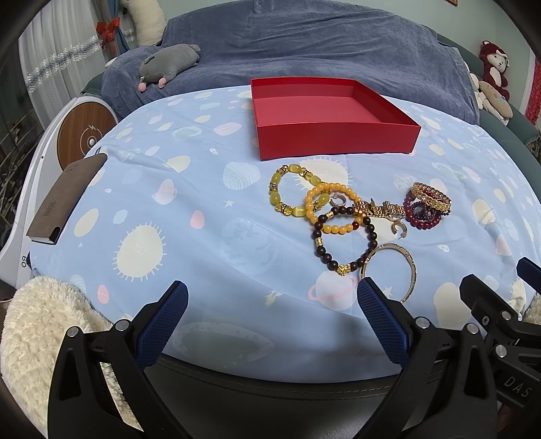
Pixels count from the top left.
[request] Estimate depth: the spot at pixel 169,207. [millimeters]
[reply] 215 millimetres
[request] I need the actual distance from the spot at pixel 167,352 to the spot at pixel 411,178, not the on-screen one. [millimeters]
[reply] 328 millimetres
[request] Please tell me whether the spot at pixel 309,157 or the spot at pixel 167,352 is farther from the camera.
[reply] The spot at pixel 309,157
[request] What's the distance to the spot at pixel 226,219 from the camera position? [millimeters]
[reply] 201 millimetres
[request] dist the spot at pixel 169,207 to the spot at pixel 226,219? [millimeters]
[reply] 74 millimetres
[request] Please tell me the depth of the spot at pixel 233,124 as seen from the camera. [millimeters]
[reply] 329 millimetres
[request] What's the camera depth reading for the spot at pixel 424,157? [millimeters]
[reply] 262 millimetres
[request] Distance of the spot at pixel 411,178 from the lens? [millimeters]
[reply] 228 millimetres
